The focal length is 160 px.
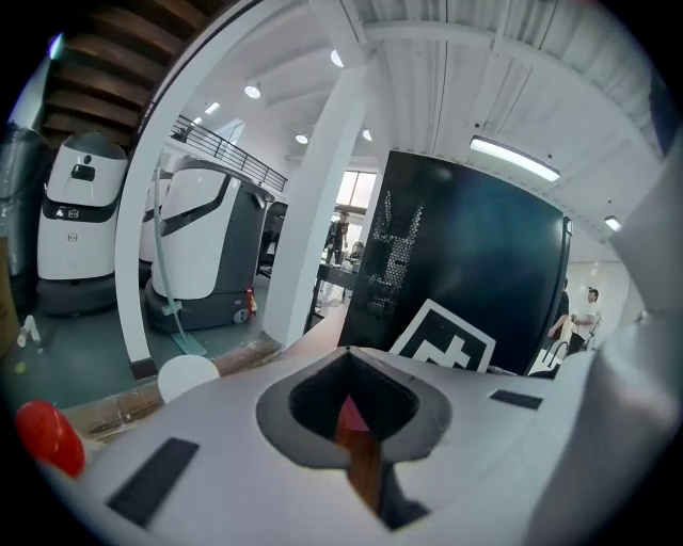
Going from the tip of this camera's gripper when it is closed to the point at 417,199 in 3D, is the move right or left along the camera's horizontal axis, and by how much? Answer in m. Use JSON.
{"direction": "right", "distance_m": 0.103}

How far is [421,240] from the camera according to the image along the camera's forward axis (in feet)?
0.748

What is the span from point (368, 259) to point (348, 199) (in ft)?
21.840

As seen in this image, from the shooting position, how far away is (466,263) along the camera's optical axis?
0.689 ft

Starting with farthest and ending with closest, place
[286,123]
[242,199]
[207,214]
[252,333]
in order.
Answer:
1. [286,123]
2. [252,333]
3. [242,199]
4. [207,214]

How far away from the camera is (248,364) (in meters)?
0.762

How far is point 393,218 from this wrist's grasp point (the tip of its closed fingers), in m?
0.196

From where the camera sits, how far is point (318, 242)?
1.066m

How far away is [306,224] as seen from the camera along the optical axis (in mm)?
974

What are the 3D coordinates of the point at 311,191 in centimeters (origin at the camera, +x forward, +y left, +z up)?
(96.2, 21.7, 49.6)

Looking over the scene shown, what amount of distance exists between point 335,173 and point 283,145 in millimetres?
7461

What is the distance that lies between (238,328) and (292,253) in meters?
0.710

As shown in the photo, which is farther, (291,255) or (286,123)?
(286,123)

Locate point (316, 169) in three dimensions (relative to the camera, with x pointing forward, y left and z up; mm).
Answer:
(950, 187, 655)

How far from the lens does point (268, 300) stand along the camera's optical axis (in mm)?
1110

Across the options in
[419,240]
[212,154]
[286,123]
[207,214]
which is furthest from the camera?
[286,123]

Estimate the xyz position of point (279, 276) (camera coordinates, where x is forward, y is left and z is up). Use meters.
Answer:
(1.065, 0.454, -0.052)

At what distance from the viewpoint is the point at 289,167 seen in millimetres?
6879

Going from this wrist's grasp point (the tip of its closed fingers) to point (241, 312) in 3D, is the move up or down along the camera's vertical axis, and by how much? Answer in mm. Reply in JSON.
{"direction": "down", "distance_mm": 287}

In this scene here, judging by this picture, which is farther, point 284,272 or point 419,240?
point 284,272

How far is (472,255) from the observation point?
0.207m

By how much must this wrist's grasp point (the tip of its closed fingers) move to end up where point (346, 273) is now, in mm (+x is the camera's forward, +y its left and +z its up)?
(1390, -3, 13)

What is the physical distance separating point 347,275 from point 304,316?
54.1 cm

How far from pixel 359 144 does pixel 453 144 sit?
189.27 inches

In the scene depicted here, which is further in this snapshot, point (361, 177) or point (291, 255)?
point (361, 177)

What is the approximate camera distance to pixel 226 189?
2.590 feet

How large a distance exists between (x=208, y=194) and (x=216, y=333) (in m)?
0.882
